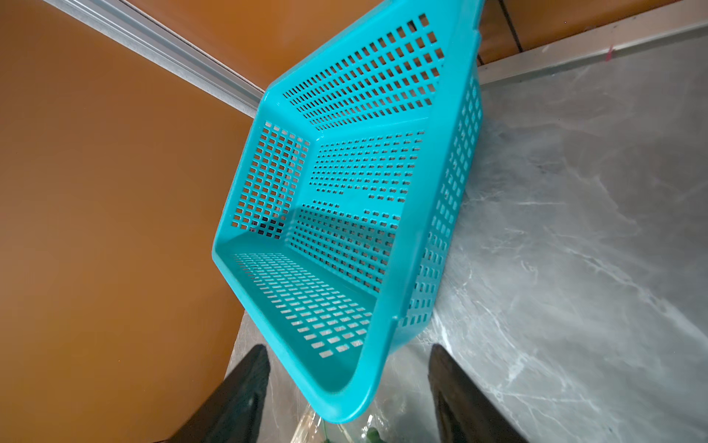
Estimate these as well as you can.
Which sits closer to the camera, the basket at (344, 399) or the point at (317, 208), in this frame? Format: JSON
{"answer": "basket at (344, 399)"}

Find the depth of the point at (389, 317). Give it in inches. Format: JSON
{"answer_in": 4.7}

The point at (317, 208) is how far from the basket at (344, 399) in inches? Format: JSON
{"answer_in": 11.0}

